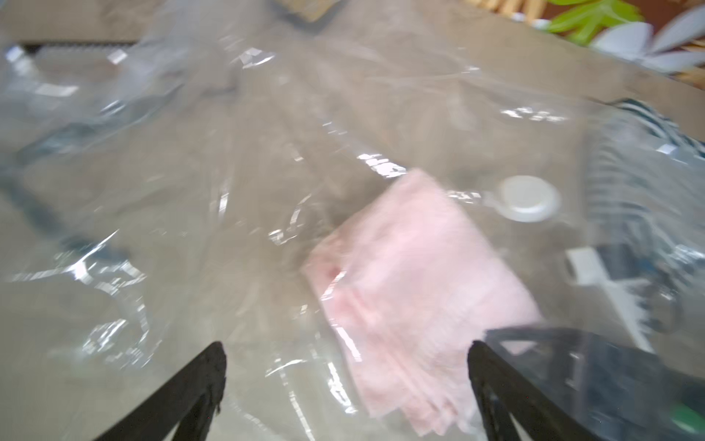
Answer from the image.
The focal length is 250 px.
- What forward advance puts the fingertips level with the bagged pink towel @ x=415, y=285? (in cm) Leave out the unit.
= 11.9
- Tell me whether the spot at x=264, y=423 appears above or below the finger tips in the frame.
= below
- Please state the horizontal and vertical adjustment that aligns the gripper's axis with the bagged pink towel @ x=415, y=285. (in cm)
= 6.2 to the right, then 7.3 down
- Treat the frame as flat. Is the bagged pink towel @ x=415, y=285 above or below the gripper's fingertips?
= above
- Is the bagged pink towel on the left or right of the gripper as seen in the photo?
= right
